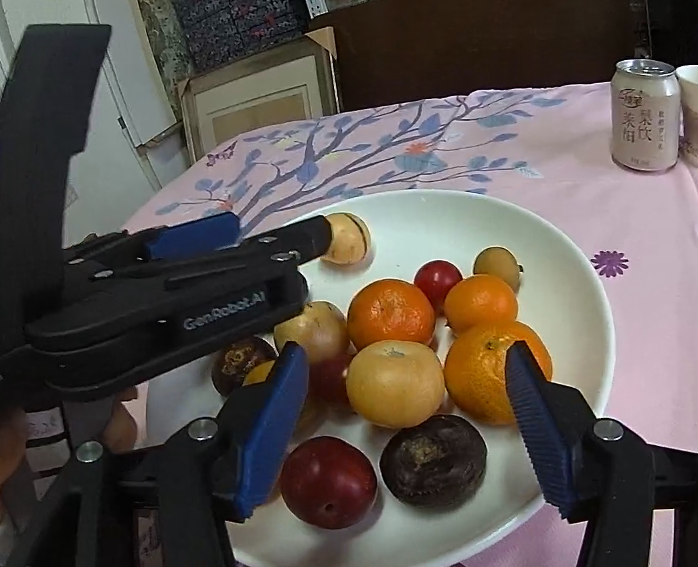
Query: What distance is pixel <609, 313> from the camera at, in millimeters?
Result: 160 millimetres.
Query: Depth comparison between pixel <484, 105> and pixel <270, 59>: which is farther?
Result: Pixel <270, 59>.
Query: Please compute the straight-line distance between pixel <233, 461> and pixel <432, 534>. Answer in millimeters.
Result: 100 millimetres.
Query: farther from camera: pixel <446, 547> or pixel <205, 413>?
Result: Pixel <205, 413>.
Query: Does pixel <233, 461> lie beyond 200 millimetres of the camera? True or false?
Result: False.
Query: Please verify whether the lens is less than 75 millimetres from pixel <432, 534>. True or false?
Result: False.
